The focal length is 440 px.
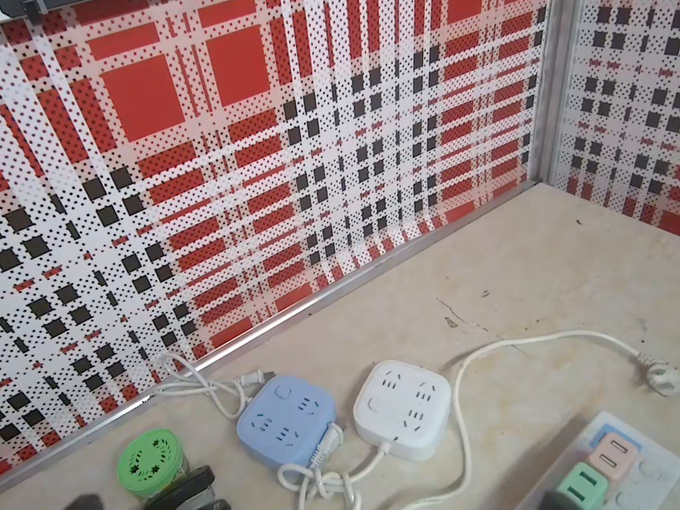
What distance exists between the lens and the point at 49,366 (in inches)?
21.18

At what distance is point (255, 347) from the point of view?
657 millimetres

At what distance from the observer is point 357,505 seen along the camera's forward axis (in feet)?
1.390

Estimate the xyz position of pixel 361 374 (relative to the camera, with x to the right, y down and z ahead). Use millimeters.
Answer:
(27, 147, 574)

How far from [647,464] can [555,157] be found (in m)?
0.615

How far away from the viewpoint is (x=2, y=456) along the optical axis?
1.791 feet

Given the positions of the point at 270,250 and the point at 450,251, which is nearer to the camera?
the point at 270,250

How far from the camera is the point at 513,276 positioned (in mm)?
675

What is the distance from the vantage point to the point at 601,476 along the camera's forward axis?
36.5 centimetres

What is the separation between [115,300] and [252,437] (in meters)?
0.247

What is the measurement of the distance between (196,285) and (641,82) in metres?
0.744

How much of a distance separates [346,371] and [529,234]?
391 mm

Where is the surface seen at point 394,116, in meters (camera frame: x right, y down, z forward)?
(0.082, -0.199, 0.689)

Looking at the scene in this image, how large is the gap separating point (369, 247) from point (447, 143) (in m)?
0.216

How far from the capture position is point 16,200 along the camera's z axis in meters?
0.441

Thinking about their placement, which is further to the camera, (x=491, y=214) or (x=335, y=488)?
(x=491, y=214)

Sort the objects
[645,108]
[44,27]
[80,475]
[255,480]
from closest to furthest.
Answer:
[44,27]
[255,480]
[80,475]
[645,108]

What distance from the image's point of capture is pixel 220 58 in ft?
1.647

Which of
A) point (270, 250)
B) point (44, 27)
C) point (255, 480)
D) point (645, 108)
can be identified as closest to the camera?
point (44, 27)

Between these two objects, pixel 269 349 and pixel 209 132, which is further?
pixel 269 349

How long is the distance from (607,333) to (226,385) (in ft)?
1.611

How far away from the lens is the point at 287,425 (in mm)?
493

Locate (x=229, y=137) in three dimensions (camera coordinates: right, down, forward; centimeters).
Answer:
(-14.0, -13.7, 55.1)
